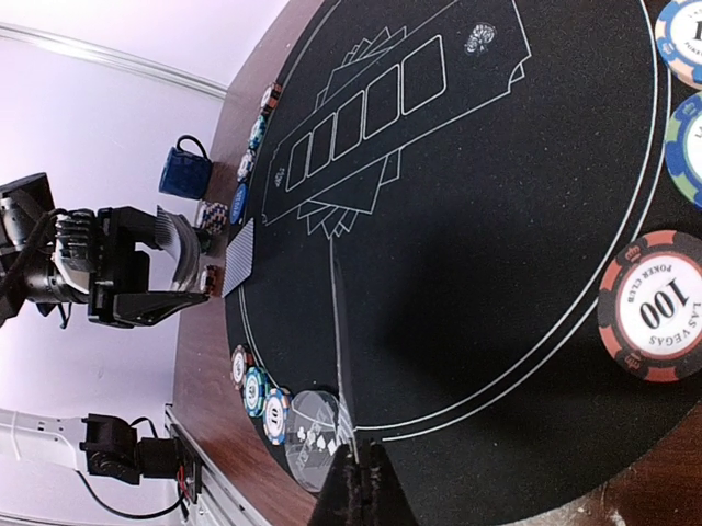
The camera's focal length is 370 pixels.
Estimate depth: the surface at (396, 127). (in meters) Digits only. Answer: 0.200
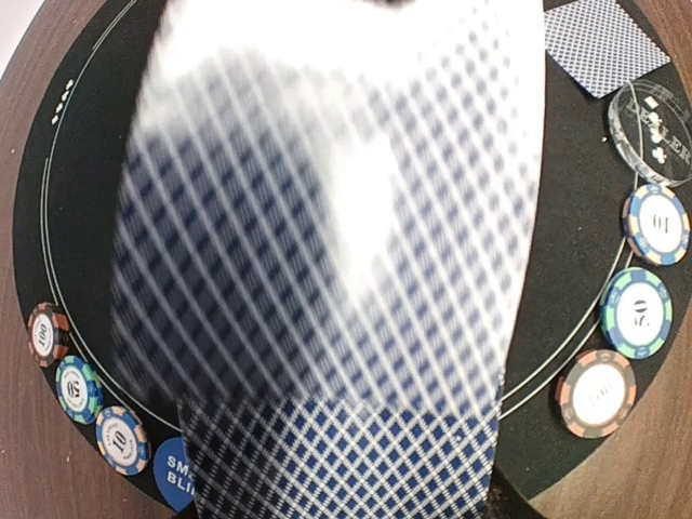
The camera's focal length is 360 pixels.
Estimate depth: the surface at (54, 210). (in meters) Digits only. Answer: 0.190
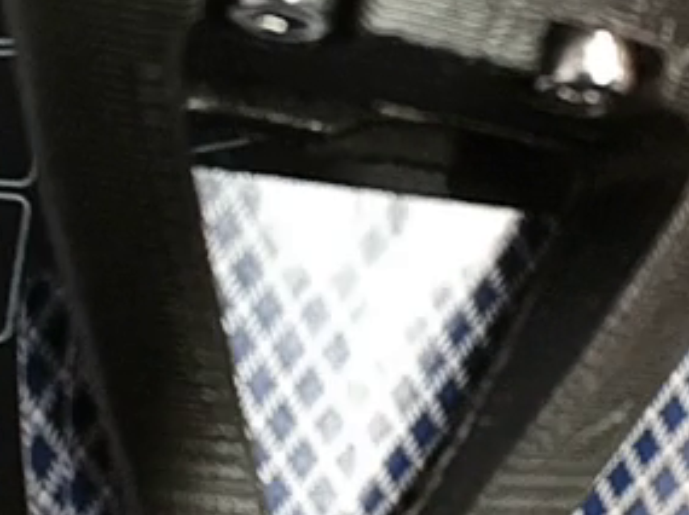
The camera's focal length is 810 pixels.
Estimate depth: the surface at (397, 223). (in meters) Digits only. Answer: 0.063
